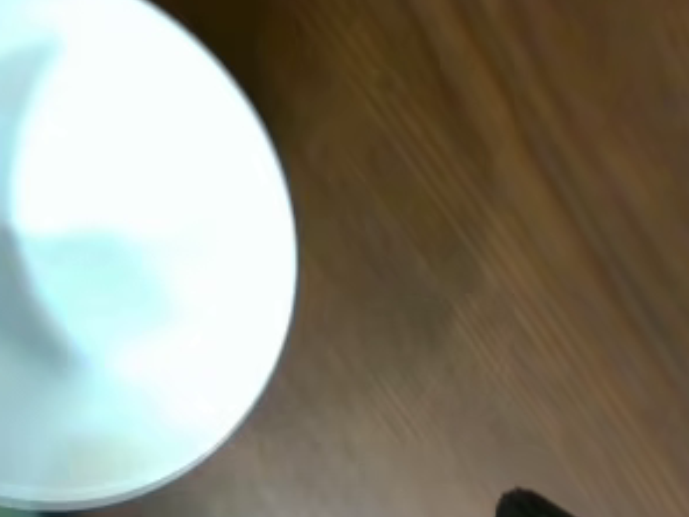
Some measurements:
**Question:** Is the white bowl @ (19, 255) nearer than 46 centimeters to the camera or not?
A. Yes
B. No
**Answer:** A.

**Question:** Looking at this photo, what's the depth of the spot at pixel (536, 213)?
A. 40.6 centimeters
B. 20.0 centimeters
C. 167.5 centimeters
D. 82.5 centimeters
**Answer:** B.

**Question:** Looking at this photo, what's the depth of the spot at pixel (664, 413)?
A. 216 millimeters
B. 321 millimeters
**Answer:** A.

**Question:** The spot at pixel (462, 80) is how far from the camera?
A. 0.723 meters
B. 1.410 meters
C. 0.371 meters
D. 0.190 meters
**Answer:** D.

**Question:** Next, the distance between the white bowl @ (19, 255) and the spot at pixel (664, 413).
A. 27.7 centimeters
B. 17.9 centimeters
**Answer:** B.

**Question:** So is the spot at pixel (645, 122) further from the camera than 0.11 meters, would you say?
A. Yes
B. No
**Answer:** A.

